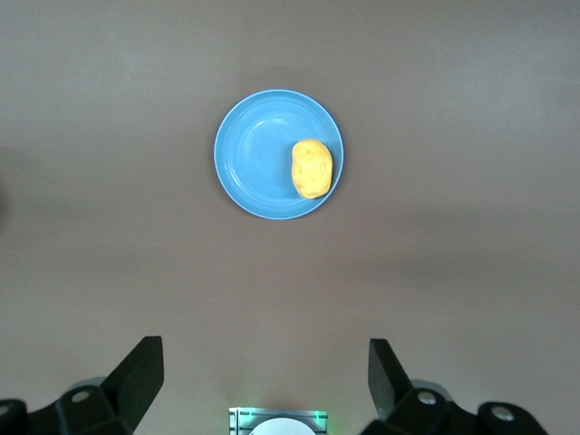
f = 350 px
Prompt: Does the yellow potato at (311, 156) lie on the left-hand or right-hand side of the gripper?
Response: right

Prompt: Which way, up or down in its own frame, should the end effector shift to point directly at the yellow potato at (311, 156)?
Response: up

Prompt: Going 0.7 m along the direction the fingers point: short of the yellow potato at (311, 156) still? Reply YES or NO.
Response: NO

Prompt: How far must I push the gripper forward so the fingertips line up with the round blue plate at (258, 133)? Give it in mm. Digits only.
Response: 412

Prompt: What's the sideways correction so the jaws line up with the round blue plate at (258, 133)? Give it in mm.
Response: left by 39

